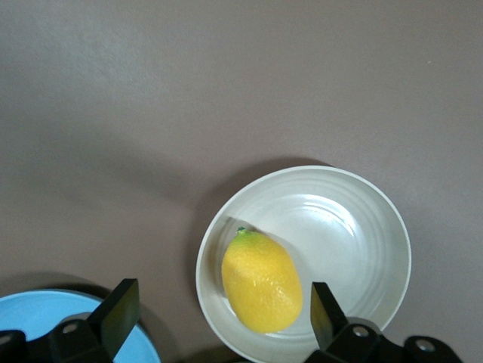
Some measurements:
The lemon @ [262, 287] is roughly 0.060 m across.
